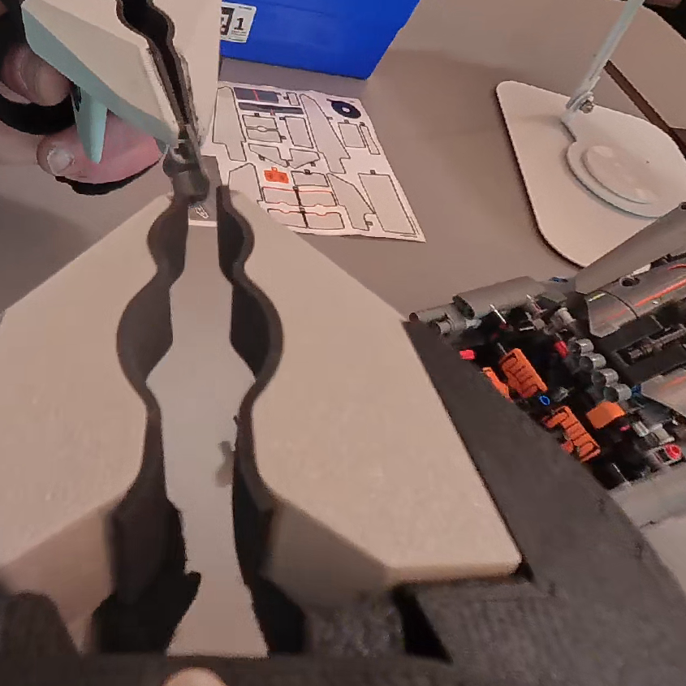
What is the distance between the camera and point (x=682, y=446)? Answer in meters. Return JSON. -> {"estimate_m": 0.337}
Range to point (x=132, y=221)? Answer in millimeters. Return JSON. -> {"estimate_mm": 111}
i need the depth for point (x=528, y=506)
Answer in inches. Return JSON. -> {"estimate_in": 3.1}
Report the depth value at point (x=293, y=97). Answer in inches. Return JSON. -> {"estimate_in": 18.7}
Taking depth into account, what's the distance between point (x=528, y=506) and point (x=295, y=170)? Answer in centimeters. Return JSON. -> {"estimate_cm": 37.4}
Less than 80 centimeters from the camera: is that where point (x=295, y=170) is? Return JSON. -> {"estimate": true}
